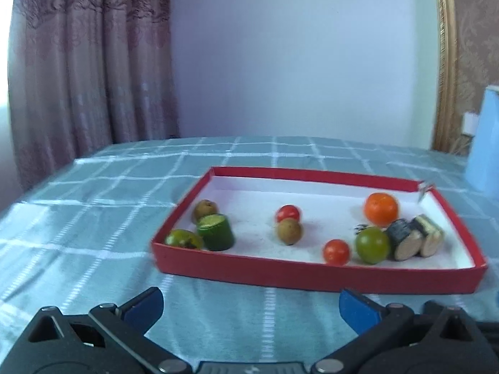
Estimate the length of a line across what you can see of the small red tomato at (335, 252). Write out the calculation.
Physical span ≈ 2.5 cm
Edges: (322, 252), (350, 252)
Span in the image = 350 - 322 = 28 px
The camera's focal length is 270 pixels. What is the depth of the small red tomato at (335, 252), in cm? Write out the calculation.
Depth = focal length · physical span / span in the image = 270 · 2.5 / 28 = 24.1 cm
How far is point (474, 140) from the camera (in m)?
0.407
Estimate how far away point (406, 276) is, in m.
0.184
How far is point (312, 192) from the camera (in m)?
0.353
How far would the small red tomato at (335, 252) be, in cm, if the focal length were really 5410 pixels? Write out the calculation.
Depth = focal length · physical span / span in the image = 5410 · 2.5 / 28 = 483.0 cm
